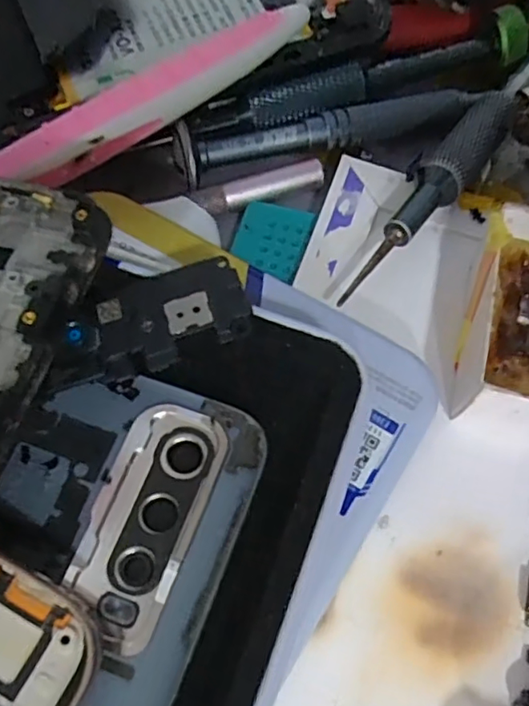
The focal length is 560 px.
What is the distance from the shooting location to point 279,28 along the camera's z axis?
15.1cm

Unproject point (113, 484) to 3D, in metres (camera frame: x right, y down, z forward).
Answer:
(-0.027, 0.024, 0.096)

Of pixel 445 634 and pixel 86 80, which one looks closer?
pixel 445 634

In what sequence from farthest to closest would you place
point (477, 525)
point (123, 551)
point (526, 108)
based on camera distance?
point (526, 108)
point (477, 525)
point (123, 551)

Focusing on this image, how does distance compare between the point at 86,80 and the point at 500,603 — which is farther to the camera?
the point at 86,80

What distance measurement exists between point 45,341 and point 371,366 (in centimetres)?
6.4

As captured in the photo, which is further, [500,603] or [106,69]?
[106,69]

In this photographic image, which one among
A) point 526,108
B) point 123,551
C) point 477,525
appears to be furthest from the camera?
point 526,108

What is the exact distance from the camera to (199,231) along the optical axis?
147mm

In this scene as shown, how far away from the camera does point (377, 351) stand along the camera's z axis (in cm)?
11.9

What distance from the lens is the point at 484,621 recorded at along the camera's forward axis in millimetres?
103

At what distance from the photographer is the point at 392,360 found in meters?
0.118

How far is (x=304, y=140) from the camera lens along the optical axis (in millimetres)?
159

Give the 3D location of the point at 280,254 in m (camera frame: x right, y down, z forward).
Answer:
(0.004, -0.024, 0.145)

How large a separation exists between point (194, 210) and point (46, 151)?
0.036 meters

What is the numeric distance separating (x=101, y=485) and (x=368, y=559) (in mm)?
54

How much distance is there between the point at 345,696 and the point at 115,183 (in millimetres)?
142

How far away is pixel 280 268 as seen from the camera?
0.469 feet

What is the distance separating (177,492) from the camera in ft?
0.316

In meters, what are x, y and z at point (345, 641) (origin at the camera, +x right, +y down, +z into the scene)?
(0.015, 0.055, 0.100)

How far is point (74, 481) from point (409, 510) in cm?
6.6

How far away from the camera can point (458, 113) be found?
166mm

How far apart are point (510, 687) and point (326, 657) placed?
0.114 ft
